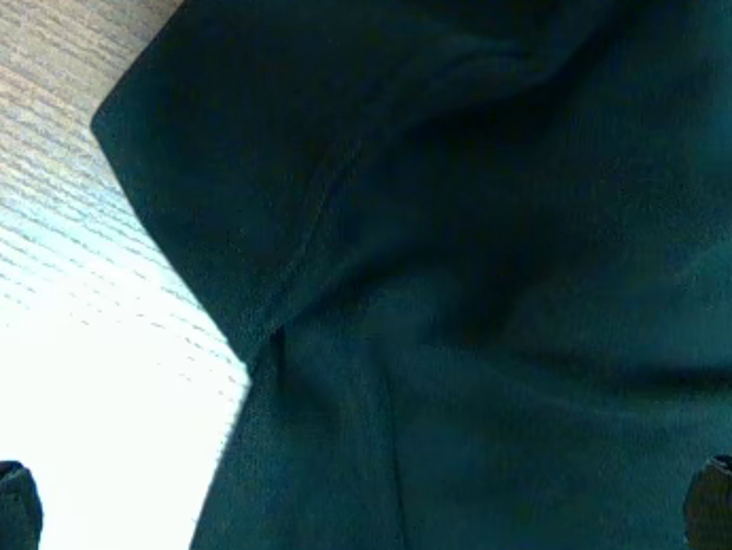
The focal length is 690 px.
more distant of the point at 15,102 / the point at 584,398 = The point at 584,398
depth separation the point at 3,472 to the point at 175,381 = 10.6 cm
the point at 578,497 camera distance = 22.1 cm
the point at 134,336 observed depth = 19.1 cm
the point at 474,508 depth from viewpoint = 21.7 cm
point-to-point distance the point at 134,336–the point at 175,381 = 1.7 cm
